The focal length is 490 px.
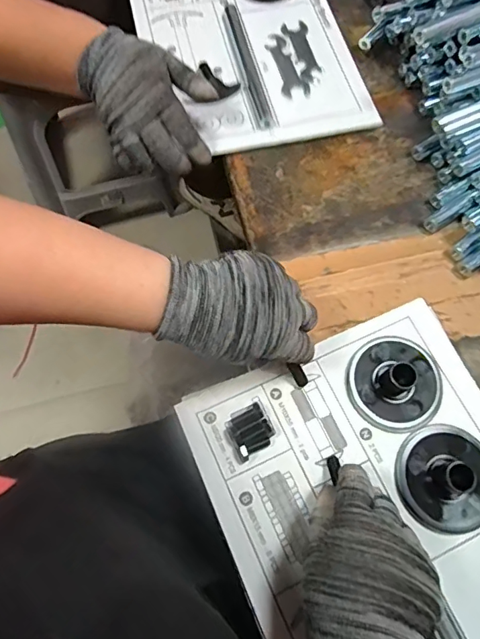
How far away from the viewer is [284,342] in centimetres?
33.2

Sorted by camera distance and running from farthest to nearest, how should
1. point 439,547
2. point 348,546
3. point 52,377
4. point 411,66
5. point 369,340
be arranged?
point 52,377
point 411,66
point 369,340
point 439,547
point 348,546

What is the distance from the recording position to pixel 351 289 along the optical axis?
44.0 cm

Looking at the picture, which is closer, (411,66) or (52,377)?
(411,66)

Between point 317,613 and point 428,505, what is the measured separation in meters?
0.126

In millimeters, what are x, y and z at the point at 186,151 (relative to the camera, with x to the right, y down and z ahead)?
(-51, -161, 465)

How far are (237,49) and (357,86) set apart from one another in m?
0.142

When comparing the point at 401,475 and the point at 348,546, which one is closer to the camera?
the point at 348,546

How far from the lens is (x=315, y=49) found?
54.3 centimetres

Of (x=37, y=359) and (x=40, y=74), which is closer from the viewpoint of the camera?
(x=40, y=74)

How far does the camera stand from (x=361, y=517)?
0.298 m

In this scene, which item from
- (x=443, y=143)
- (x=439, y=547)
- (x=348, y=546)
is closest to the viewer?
(x=348, y=546)

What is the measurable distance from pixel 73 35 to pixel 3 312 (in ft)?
1.074

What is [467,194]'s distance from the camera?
456 mm

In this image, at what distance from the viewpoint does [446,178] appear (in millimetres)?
475

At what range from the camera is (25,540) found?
205 mm

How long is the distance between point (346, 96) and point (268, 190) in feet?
0.470

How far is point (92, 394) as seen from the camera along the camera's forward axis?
1.179 meters

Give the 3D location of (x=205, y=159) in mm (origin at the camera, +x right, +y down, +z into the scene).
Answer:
(-33, -156, 472)

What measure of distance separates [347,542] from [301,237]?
0.874 ft

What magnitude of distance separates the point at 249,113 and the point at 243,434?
32.7cm

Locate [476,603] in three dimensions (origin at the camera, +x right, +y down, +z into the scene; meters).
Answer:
(0.161, 0.193, 0.345)

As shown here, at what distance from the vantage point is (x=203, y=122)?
503 millimetres
